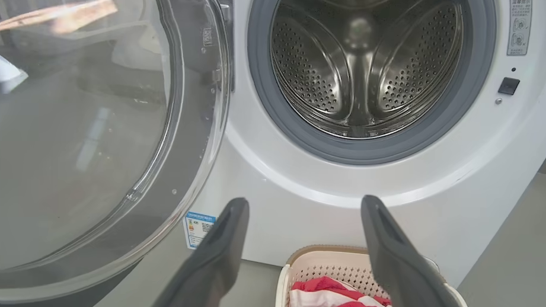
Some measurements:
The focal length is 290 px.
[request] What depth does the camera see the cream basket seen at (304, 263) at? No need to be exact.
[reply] Depth: 539 mm.
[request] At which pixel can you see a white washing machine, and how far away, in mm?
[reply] (304, 206), 531 mm
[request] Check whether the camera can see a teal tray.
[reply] No
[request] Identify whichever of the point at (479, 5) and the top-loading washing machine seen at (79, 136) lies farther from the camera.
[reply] I don't see the top-loading washing machine anywhere in the frame.
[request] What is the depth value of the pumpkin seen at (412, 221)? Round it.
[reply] I don't see any pumpkin in this image.
